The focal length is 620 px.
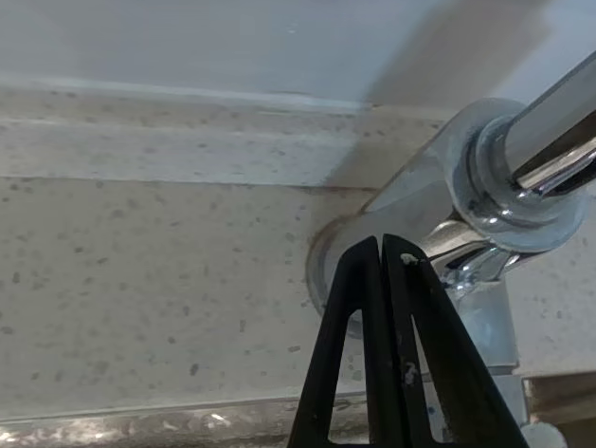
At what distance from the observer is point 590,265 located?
0.31m

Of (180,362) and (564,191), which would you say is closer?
(564,191)

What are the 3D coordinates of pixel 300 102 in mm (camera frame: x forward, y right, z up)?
(241, 1, 46)

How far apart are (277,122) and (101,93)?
0.06 metres

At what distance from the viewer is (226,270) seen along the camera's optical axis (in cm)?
25.7

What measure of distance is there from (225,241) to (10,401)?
10.0 cm

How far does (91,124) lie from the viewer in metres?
0.23

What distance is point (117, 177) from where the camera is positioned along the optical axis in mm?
255

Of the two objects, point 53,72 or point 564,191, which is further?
point 53,72

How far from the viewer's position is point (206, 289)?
0.25 metres

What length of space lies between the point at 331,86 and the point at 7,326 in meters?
0.15

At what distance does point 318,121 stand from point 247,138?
0.093 ft

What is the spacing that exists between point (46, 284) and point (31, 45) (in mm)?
86

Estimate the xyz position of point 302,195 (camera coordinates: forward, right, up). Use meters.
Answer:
(0.273, 0.002, 0.012)

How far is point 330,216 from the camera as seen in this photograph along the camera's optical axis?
0.892 ft

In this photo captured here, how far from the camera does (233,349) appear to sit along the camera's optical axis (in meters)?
0.25

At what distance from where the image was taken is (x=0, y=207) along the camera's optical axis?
0.24m

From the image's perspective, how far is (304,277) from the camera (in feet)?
0.86

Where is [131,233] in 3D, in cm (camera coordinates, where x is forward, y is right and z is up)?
(25.2, -6.6, -0.4)

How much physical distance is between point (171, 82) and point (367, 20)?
0.239 ft
